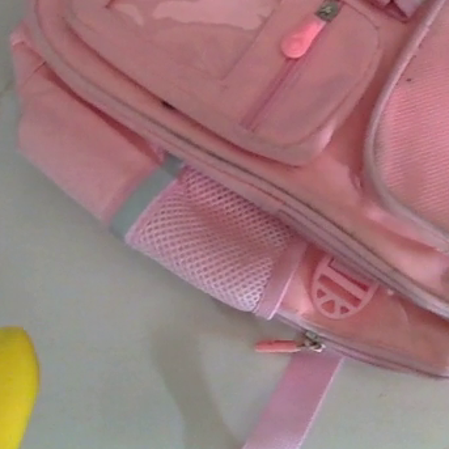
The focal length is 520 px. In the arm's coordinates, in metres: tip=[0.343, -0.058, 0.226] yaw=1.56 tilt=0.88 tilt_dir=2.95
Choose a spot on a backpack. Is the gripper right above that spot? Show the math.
Backpack: at (390, 110)
Where the gripper would land: (217, 364)
Offset right in the picture ≈ 0.080 m
Offset up in the picture ≈ 0.125 m
Picture right, in the arm's axes = (cos(yaw), sin(yaw)) = (cos(1.56), sin(1.56)) = (0.011, 1.000)
Picture up, in the arm's axes = (-sin(yaw), cos(yaw)) = (-1.000, 0.011)
Move = offset right × picture right + offset up × picture up = 0.080 × (0.011, 1.000) + 0.125 × (-1.000, 0.011) = (-0.124, 0.081) m
Target = tip + move = (0.343, -0.058) + (-0.124, 0.081) = (0.219, 0.023) m
Length of the move = √((-0.124)² + 0.081²) = 0.148 m
Lined up (within 0.02 m)? 0.148 ≥ 0.02, so no
